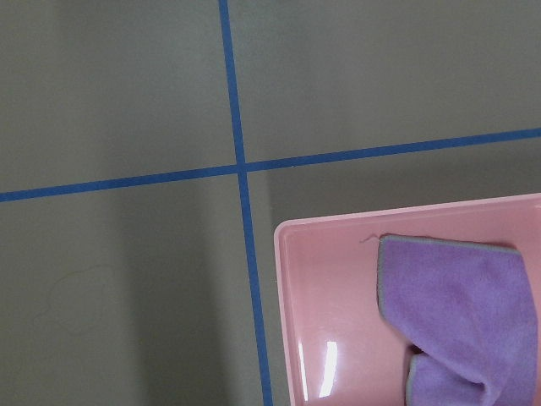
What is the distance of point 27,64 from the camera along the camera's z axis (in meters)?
0.453

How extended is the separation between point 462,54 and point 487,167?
0.131 metres

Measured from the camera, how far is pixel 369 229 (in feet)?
1.418

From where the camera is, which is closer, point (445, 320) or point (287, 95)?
point (445, 320)

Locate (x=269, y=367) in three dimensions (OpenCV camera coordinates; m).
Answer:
(-0.003, 0.181, 0.426)

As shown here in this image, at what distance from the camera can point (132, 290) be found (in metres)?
0.434

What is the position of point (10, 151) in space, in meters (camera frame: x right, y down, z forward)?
(-0.299, -0.057, 0.447)

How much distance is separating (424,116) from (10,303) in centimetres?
51.0

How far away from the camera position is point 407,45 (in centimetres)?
44.7

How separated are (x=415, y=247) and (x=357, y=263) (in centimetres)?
6.6

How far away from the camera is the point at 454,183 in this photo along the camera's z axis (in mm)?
436

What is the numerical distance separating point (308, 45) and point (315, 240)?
8.81 inches

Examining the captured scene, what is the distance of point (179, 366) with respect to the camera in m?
0.428

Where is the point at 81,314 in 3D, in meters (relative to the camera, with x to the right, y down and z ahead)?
(-0.211, 0.125, 0.433)

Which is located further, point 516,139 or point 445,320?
point 516,139

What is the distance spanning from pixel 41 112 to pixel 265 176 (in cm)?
26.8

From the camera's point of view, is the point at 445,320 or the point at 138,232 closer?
the point at 445,320

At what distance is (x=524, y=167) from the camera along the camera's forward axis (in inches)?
17.14

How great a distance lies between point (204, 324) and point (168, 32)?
0.335 meters

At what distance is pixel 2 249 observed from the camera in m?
0.439

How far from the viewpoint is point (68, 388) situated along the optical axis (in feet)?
1.405
